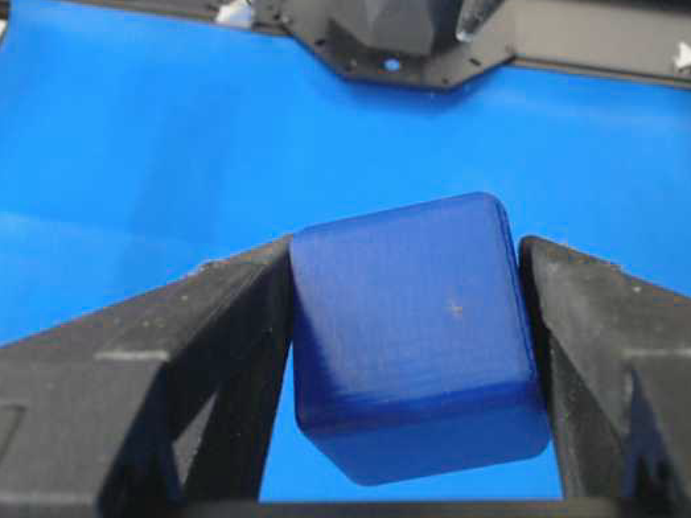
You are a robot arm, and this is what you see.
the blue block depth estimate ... 130 mm.
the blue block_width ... 36 mm.
